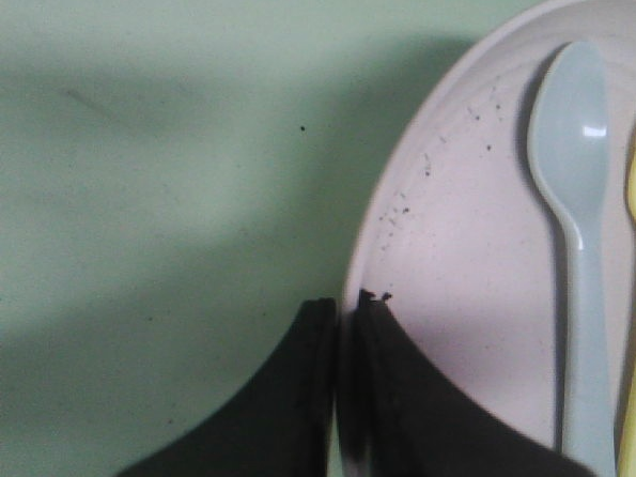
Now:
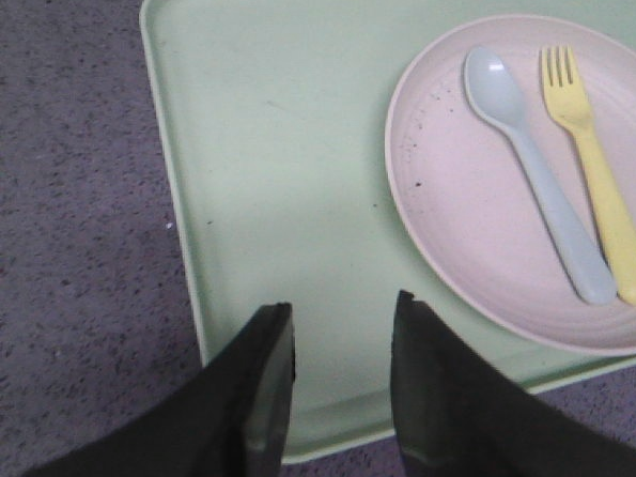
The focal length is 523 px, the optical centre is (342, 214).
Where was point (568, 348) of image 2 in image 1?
out of view
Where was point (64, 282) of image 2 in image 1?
out of view
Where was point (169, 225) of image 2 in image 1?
out of view
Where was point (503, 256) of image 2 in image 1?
hidden
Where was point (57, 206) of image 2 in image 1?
out of view
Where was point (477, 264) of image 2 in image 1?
hidden
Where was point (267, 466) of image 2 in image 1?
on the gripper
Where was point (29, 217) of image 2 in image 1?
out of view
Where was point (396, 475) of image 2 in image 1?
out of view
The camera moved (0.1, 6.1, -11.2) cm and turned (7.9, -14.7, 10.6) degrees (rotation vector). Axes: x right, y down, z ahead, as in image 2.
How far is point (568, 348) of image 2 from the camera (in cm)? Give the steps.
Match in image 1: out of view, so can't triangulate
Depth ≈ 23.8 cm
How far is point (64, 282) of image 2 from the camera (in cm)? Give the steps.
Match in image 1: out of view, so can't triangulate
Depth ≈ 23.8 cm
